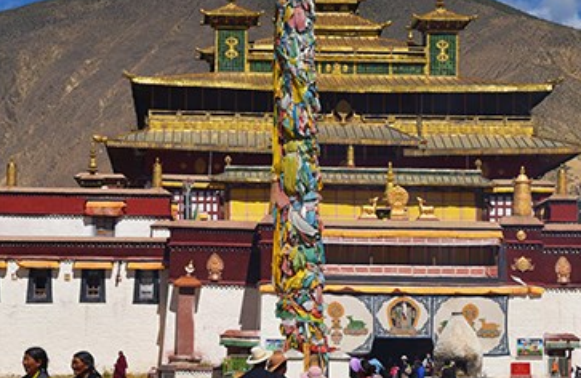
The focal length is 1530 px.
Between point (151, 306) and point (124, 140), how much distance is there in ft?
36.4

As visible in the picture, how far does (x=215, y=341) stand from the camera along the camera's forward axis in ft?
163

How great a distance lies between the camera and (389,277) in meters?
48.6

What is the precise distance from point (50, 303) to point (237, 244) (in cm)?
659

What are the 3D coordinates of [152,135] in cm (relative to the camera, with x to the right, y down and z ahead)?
(-550, -215, 6120)

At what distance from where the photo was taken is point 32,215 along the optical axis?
5802cm

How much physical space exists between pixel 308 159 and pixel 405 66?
38.8 meters

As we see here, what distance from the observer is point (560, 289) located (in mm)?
51206

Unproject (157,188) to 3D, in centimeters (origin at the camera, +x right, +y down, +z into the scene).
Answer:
(-508, -3, 5862)

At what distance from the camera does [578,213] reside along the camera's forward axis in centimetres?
6495

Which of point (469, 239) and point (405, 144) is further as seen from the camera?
point (405, 144)

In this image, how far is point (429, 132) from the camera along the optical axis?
64.1 metres

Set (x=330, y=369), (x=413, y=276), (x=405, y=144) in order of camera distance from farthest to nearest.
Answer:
(x=405, y=144) > (x=413, y=276) > (x=330, y=369)

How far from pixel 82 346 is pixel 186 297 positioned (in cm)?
392

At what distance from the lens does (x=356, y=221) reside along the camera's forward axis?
49.4 m

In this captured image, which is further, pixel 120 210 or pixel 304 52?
pixel 120 210

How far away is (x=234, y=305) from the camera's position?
4996 cm

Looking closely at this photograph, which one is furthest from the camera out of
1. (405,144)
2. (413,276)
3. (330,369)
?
(405,144)

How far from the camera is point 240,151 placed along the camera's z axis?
6047 cm

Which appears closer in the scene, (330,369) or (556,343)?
(330,369)

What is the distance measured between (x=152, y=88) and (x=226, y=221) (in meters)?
13.3

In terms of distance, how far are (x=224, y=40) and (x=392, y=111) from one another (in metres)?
8.14

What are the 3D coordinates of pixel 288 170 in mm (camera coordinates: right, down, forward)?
(-30, -351, 29079)
